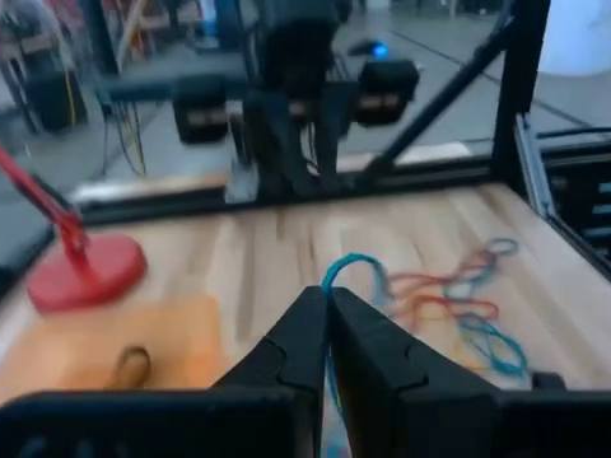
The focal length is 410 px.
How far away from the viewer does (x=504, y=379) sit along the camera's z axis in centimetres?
35.9

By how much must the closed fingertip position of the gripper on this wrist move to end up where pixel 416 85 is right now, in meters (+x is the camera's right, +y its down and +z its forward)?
(0.082, -0.134, 0.221)

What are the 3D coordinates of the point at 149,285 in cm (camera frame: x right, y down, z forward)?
(-20.1, 7.3, 52.1)

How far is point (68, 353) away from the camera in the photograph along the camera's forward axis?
426 millimetres

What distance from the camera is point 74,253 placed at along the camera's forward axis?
527mm

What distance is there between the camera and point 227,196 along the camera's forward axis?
66.7 cm

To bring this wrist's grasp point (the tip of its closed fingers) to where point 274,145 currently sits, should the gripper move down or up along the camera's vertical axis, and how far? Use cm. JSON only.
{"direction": "up", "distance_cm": 8.2}

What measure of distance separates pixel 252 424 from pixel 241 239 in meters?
0.563

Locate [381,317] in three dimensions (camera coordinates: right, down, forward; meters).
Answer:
(0.016, 0.018, 0.086)

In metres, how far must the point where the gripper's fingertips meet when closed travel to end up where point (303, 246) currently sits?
0.453

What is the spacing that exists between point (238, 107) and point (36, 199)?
34.3 centimetres

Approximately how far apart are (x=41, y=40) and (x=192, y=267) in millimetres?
4141

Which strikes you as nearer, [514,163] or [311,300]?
[311,300]

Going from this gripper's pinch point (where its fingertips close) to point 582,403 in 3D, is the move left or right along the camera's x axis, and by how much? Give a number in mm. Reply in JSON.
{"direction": "right", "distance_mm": 18}

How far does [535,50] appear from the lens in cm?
55.0

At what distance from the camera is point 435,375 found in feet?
0.204

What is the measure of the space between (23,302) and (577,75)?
4.293 meters

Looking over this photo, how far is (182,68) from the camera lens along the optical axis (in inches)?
39.57

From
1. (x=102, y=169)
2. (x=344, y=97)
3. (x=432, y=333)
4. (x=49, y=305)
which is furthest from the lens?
(x=102, y=169)

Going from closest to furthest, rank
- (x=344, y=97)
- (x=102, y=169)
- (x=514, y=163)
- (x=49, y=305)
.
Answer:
(x=344, y=97) < (x=49, y=305) < (x=514, y=163) < (x=102, y=169)

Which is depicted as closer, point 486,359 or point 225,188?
point 486,359

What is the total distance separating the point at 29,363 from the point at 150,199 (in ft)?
1.101

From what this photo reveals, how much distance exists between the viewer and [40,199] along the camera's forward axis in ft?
1.630

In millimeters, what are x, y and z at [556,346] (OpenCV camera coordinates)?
(231, 108, 384)

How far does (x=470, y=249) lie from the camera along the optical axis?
20.43 inches

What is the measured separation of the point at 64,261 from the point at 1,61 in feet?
13.332

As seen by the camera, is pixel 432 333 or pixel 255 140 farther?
pixel 432 333
